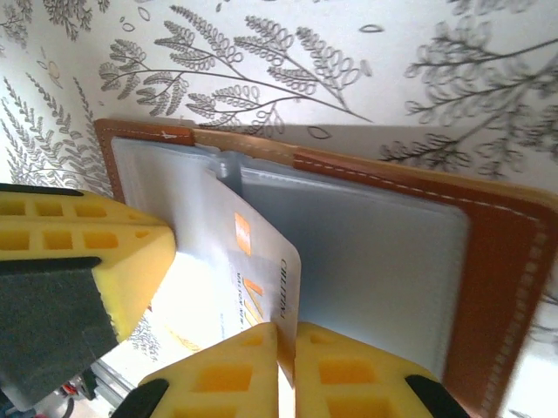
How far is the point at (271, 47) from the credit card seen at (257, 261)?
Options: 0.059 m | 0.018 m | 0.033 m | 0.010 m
0.059 m

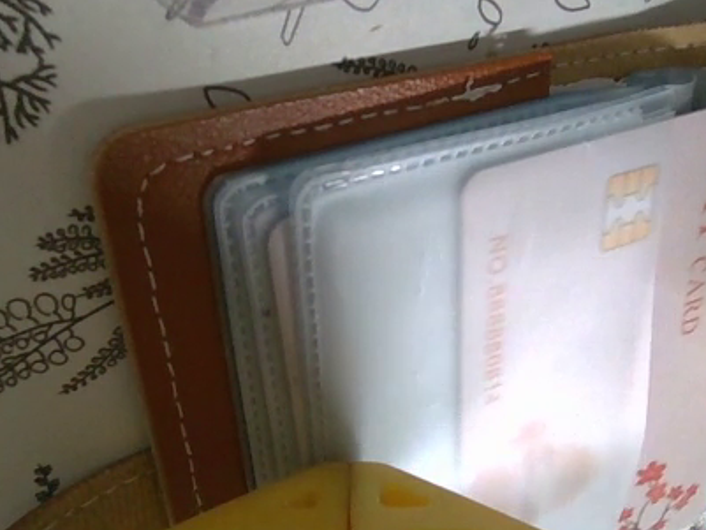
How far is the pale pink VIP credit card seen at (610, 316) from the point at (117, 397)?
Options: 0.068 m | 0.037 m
0.068 m

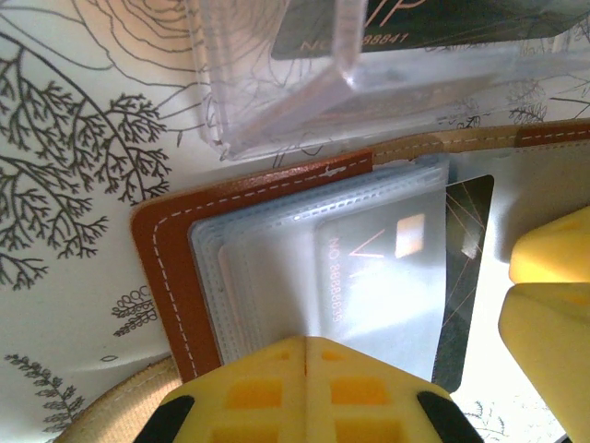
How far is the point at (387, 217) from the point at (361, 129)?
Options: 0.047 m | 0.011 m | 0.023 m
0.023 m

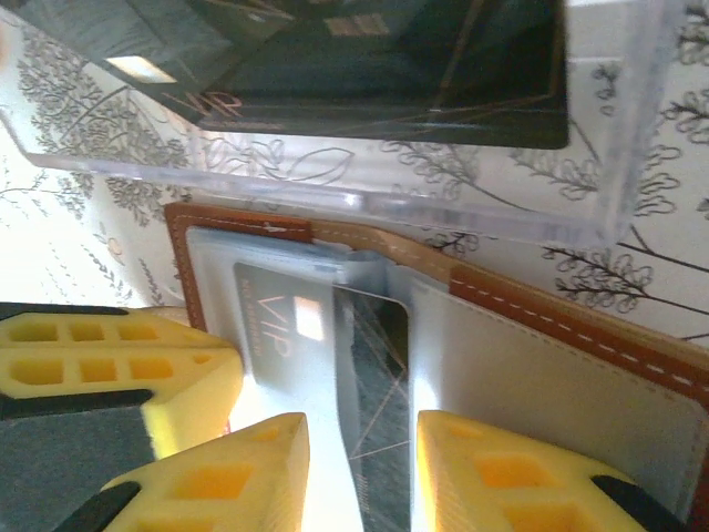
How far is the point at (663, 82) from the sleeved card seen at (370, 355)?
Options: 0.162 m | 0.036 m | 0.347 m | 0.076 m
0.076 m

